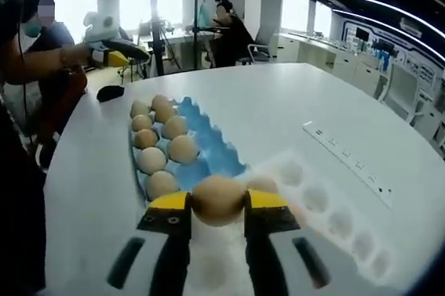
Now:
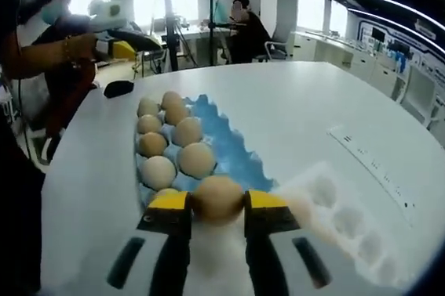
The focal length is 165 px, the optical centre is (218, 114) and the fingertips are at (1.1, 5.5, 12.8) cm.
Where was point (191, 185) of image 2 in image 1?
[181, 170]
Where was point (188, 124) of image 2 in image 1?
[175, 122]
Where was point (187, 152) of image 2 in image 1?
[175, 144]
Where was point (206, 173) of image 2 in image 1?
[191, 159]
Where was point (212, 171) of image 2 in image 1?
[195, 158]
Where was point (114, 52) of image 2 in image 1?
[108, 61]
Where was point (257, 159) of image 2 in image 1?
[232, 148]
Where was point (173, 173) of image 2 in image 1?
[164, 161]
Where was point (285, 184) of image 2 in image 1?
[256, 167]
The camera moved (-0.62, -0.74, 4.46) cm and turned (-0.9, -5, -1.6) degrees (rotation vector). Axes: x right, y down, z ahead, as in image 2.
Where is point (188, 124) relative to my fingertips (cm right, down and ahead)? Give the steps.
Same point in image 1: (175, 122)
Lens distortion: small
Corrected for the turn = (175, 122) rotated by (0.9, 5, 1.6) degrees = (190, 118)
Shift in y = 118 - 124 = -6 px, too small to triangulate
Depth ≈ 21.5 cm
Right of the camera = (x - centre x) · depth / focal length = (188 - 218) · 21.5 / 165 = -3.9 cm
Down from the camera = (y - centre y) · depth / focal length = (124 - 114) · 21.5 / 165 = 1.3 cm
Offset = (right, down, depth) - fingertips = (-3.9, 1.3, 21.5) - (1.1, 5.5, 12.8) = (-5.0, -4.2, 8.7) cm
Would closing now pinch that exact spot? no
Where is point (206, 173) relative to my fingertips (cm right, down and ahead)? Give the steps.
Same point in image 1: (191, 159)
Lens distortion: small
Corrected for the turn = (191, 159) rotated by (0.9, 5, 1.6) degrees = (205, 155)
Shift in y = 155 - 173 = -18 px
Pixels from centre = 155 - 114 = 41 px
Depth = (focal length · move down - pixels from centre · move ahead) / shift = (165 · (-0.74) - 41 · 4.46) / (-18) = (-122.1 - 182.86) / (-18) = -304.96 / (-18) = 16.9 cm
Right of the camera ≈ -1.3 cm
Down from the camera ≈ 6.4 cm
Offset = (right, down, depth) - fingertips = (-1.3, 6.4, 16.9) - (1.1, 5.5, 12.8) = (-2.4, 0.9, 4.1) cm
Would closing now pinch that exact spot? no
